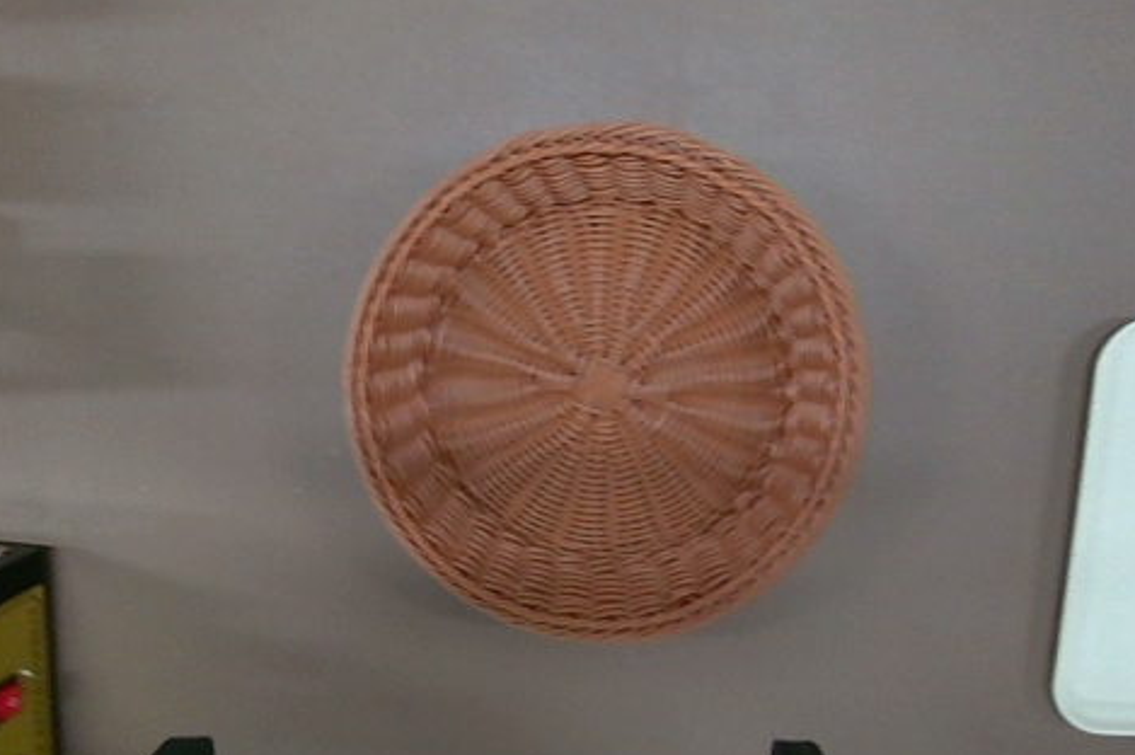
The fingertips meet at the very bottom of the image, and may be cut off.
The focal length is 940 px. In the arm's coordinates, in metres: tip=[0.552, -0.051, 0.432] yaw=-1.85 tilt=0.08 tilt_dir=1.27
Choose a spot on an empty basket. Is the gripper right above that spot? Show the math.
Empty basket: at (611, 378)
Spot straight below the gripper: (598, 427)
Offset right in the image: about 0.007 m
Offset up in the image: about 0.030 m
Image right, in the arm's axes = (cos(yaw), sin(yaw)) = (cos(-1.85), sin(-1.85)) = (-0.276, -0.961)
Image up, in the arm's axes = (-sin(yaw), cos(yaw)) = (0.961, -0.276)
Move = offset right * image right + offset up * image up = 0.007 * (-0.276, -0.961) + 0.030 * (0.961, -0.276) = (0.027, -0.015) m
Target = tip + move = (0.552, -0.051) + (0.027, -0.015) = (0.579, -0.066) m
Distance to move = sqrt(0.027^2 + (-0.015)^2) = 0.031 m
Lined up (within 0.02 m)? 0.031 >= 0.02, so no
